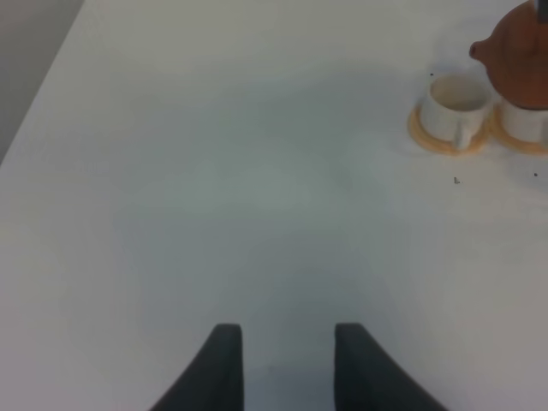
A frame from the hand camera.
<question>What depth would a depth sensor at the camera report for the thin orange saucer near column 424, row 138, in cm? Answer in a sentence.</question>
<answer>The camera is separated from the thin orange saucer near column 424, row 138 by 40.9 centimeters.</answer>
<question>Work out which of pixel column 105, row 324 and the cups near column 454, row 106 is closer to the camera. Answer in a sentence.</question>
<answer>Looking at pixel column 105, row 324 and the cups near column 454, row 106, the camera sits closer to pixel column 105, row 324.</answer>
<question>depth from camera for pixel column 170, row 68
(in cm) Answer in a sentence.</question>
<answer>The z-distance from the camera to pixel column 170, row 68 is 47.5 centimeters.</answer>
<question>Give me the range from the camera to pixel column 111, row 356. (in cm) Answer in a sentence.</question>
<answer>The camera is separated from pixel column 111, row 356 by 32.6 centimeters.</answer>
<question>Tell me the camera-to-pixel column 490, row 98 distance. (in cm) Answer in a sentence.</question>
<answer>Pixel column 490, row 98 is at a depth of 39.3 centimeters.</answer>
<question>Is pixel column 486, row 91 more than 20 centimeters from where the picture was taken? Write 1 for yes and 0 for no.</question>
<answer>1</answer>
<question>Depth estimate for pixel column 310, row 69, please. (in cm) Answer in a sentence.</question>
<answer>The distance from the camera to pixel column 310, row 69 is 46.3 centimeters.</answer>
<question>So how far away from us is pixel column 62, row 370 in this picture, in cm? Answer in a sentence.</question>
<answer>In camera coordinates, pixel column 62, row 370 has a depth of 32.3 centimeters.</answer>
